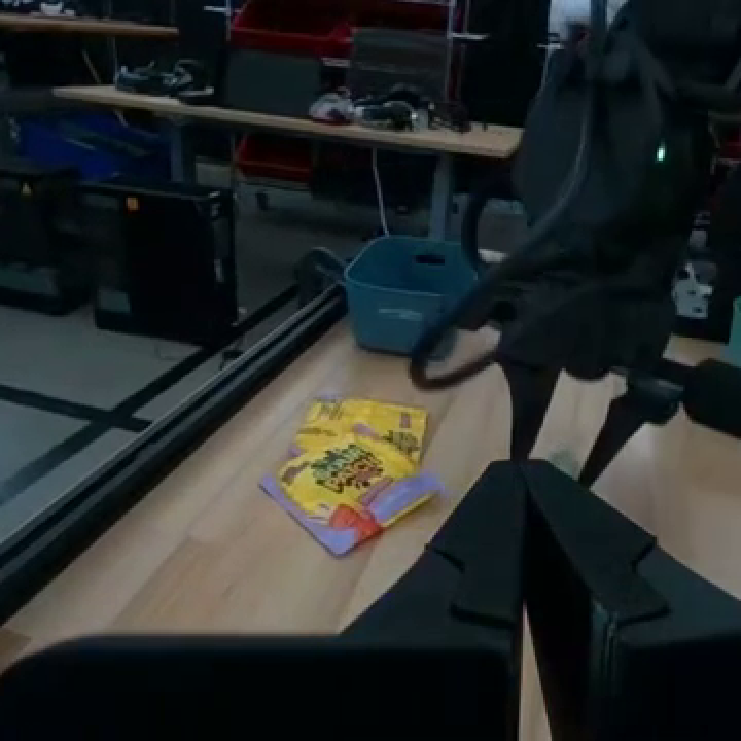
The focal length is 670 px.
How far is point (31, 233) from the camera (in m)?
2.395
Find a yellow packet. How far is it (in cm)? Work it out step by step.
Position in the image: (336, 418)
Endpoints: (305, 422), (424, 434)
Size in the image = √((424 − 305)² + (434 − 422)²) = 120 px
Real size ≈ 7.7 cm
Distance = focal length × real size ÷ size in the image = 670 × 7.7 ÷ 120 = 43.0 cm
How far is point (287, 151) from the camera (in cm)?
342.9
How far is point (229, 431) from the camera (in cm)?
42.6
